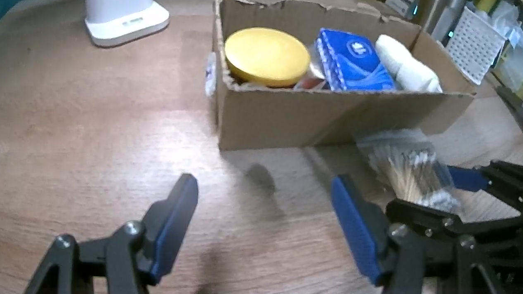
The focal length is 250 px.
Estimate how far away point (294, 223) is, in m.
0.151
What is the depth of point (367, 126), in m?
0.184
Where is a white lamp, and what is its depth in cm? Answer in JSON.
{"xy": [123, 11], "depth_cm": 25.9}
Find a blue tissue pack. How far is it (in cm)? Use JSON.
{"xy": [350, 60], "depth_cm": 18.3}
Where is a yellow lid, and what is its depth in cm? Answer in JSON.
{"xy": [267, 56], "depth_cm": 15.5}
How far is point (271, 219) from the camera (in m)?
0.151
